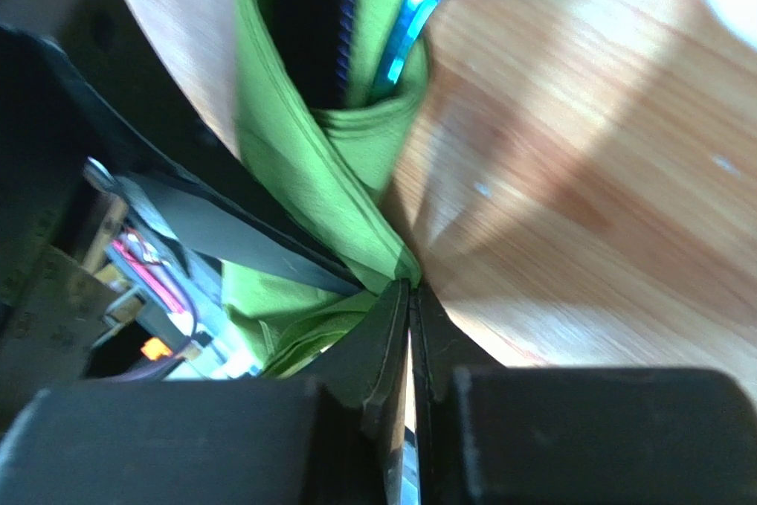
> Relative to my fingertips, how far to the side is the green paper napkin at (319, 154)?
Estimate: 20 millimetres to the left.
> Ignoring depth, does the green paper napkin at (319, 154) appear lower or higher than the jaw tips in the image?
In the image, the green paper napkin at (319, 154) appears higher than the jaw tips.
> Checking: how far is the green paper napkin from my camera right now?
Its depth is about 109 millimetres.
